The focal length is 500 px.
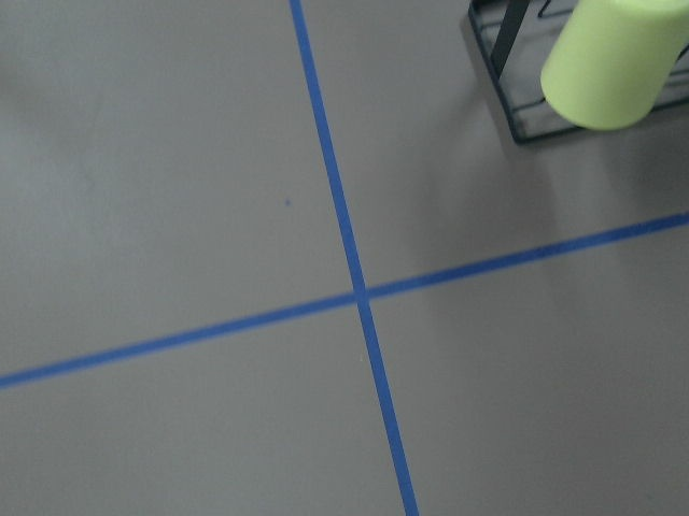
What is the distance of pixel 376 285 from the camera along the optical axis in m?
0.42

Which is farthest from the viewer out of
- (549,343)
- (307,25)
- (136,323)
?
(307,25)

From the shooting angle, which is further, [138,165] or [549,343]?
[138,165]

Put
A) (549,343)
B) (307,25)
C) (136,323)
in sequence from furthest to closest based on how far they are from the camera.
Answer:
(307,25), (136,323), (549,343)

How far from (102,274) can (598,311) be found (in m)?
0.42

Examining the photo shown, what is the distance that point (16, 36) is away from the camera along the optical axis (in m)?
0.49

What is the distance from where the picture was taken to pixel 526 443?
388 mm

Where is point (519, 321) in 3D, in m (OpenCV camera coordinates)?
(0.141, 0.050, 0.403)

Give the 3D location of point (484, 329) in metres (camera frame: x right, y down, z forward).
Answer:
(0.114, 0.056, 0.405)

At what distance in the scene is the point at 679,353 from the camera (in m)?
0.39

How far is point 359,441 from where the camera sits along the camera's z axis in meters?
0.40

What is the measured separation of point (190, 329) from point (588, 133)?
0.38 m

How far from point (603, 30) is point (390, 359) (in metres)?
0.27

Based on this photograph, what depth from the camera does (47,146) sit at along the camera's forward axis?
0.46 metres

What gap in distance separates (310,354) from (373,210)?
0.435 feet

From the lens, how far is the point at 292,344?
41.6 cm

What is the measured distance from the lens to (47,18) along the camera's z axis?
486 millimetres

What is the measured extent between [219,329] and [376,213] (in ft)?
0.54

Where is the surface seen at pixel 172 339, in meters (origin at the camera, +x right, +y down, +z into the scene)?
(-0.146, 0.067, 0.425)

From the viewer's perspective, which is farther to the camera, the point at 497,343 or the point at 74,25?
the point at 74,25

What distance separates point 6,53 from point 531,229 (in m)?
0.52

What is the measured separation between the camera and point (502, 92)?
1.401ft
